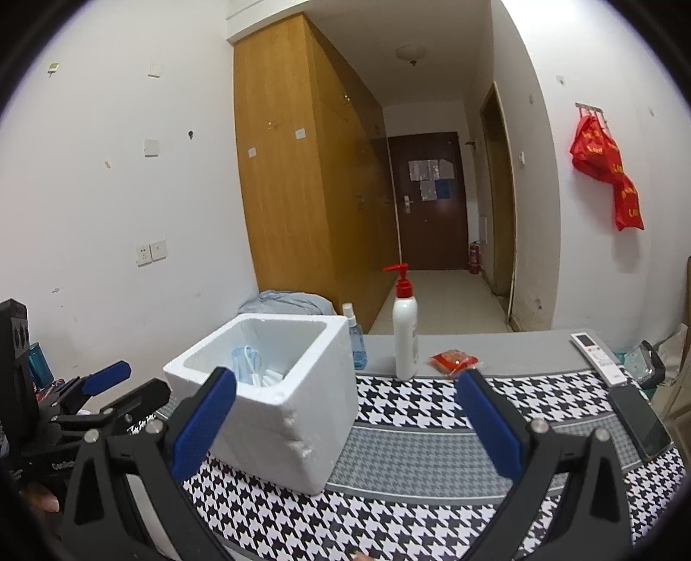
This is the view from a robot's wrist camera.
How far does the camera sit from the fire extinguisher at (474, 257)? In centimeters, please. 335.0 centimeters
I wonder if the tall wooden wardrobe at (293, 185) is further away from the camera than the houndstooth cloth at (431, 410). Yep
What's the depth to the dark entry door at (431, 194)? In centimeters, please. 345.9 centimeters
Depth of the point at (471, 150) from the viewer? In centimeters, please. 298.0 centimeters
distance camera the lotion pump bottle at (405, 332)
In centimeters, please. 40.9 centimeters
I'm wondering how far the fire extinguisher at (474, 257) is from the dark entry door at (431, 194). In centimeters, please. 108.3 centimeters
